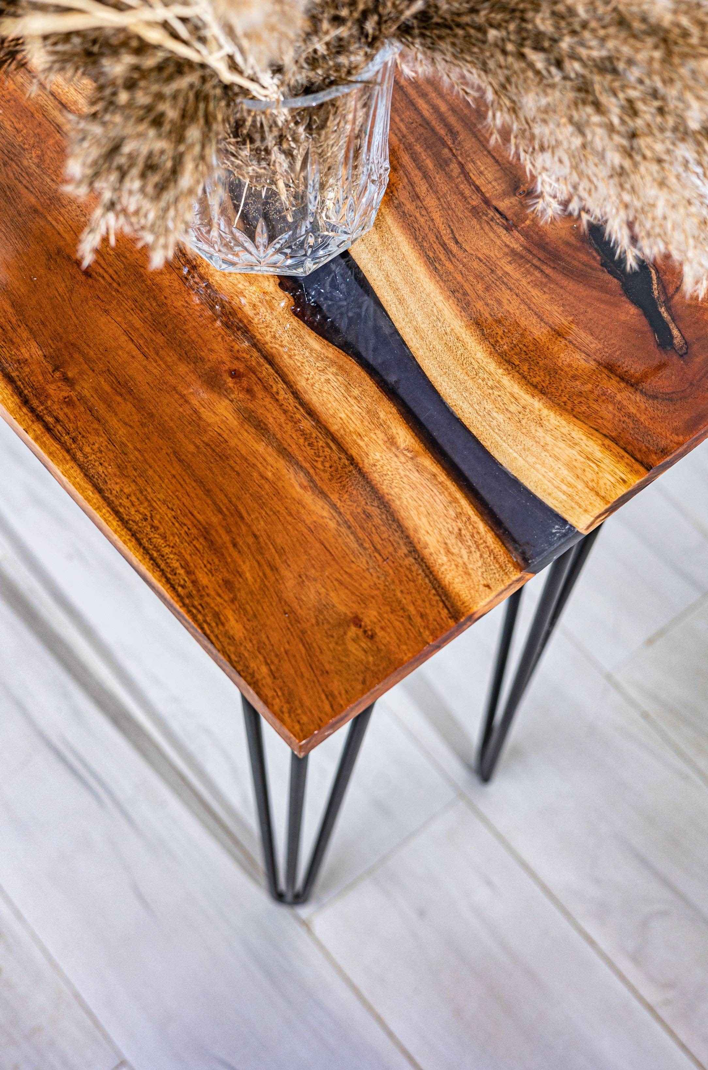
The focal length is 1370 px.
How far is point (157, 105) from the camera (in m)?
0.782
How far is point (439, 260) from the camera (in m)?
0.993
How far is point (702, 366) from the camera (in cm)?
96.1
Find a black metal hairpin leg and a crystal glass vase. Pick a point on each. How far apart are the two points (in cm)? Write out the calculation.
Black metal hairpin leg: at (531, 650), depth: about 122.2 cm
Crystal glass vase: at (304, 182), depth: about 90.4 cm
Gap in the image plane: about 38.5 cm
Depth gap = 122.2 - 90.4 = 31.8 cm
Straight-line distance = sqrt(gap in the image plane^2 + depth gap^2) = sqrt(38.5^2 + 31.8^2) = 49.9 cm
